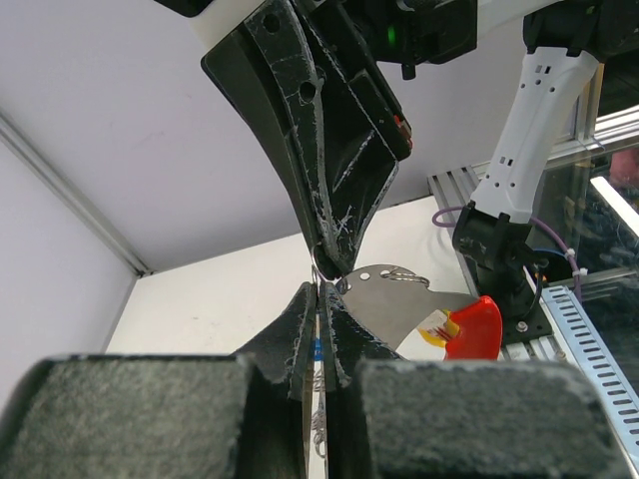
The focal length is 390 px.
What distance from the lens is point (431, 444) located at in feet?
0.099

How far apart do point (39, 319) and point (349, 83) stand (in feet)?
2.498

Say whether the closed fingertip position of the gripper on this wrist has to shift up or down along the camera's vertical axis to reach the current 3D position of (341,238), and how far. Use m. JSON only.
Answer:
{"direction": "up", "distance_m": 0.020}

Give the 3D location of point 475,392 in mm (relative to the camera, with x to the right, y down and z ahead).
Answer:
(13, 13, 33)

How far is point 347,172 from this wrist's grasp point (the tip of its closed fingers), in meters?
0.065

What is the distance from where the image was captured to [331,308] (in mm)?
113

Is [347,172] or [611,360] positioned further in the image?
[611,360]

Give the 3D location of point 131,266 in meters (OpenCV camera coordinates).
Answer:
(-0.462, 0.058, 0.955)

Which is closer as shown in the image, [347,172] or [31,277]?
[347,172]

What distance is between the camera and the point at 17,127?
726 millimetres

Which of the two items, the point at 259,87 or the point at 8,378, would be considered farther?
the point at 8,378

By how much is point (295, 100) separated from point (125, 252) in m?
0.883

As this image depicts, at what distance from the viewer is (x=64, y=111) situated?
2.293 ft

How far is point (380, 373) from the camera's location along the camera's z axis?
0.034m

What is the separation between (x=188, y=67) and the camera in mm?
634

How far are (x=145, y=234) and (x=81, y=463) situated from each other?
95.8 centimetres

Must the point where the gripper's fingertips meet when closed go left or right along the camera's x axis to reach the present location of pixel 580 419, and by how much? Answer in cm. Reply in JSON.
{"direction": "right", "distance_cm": 2.1}

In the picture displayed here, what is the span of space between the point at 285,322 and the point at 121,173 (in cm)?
80.7

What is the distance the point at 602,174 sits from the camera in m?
0.660

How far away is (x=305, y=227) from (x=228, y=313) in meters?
0.603

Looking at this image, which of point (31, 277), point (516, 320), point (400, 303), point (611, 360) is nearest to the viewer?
point (400, 303)

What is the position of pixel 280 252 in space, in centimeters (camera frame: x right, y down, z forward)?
(-8.2, 2.0, 80.5)

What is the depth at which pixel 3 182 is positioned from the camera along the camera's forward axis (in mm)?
704

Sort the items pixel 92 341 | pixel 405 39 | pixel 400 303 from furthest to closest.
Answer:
pixel 92 341 → pixel 405 39 → pixel 400 303

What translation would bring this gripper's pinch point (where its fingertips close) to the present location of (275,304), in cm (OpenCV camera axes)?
(-8.1, 9.3, 55.7)

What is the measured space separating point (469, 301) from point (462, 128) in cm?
63.7

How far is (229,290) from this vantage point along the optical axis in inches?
30.59
